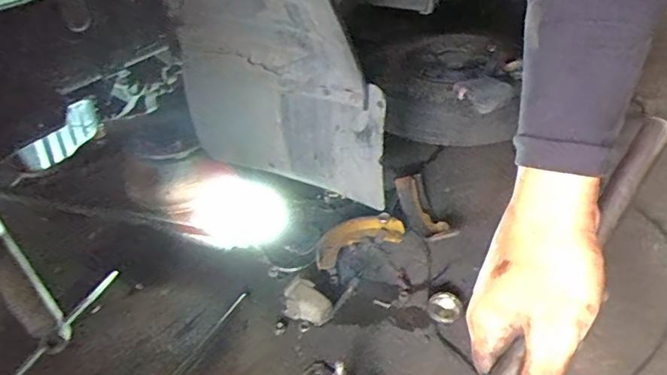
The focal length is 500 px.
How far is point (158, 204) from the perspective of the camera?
1536mm

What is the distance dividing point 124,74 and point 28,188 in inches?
17.58

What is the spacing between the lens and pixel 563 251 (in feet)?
0.967

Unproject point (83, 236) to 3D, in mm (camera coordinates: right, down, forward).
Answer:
(-731, 142, 1457)

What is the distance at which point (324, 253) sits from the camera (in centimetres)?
124.1

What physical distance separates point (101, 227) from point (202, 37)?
76.8 cm

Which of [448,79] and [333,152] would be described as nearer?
[333,152]

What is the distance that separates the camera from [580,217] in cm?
29.5

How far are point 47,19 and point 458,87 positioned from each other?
1385 millimetres

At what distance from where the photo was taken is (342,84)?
870 millimetres

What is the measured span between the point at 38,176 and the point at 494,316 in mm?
1161

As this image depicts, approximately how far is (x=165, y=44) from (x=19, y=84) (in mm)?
370

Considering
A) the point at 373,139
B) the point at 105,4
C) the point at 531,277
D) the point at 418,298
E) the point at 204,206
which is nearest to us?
the point at 531,277

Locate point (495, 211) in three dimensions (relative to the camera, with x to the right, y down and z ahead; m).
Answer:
(0.454, 0.069, 1.393)

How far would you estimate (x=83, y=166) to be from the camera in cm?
124.3

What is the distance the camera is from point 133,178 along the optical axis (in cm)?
142.3

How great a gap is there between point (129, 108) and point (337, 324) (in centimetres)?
69.0

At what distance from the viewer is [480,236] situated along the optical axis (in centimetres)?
132.0

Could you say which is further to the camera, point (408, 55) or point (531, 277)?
point (408, 55)

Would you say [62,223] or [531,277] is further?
[62,223]

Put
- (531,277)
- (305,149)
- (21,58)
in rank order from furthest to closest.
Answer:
(305,149), (21,58), (531,277)

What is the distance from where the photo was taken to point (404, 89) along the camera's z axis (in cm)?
175.2

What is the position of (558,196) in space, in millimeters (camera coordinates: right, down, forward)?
(135, 6, 300)
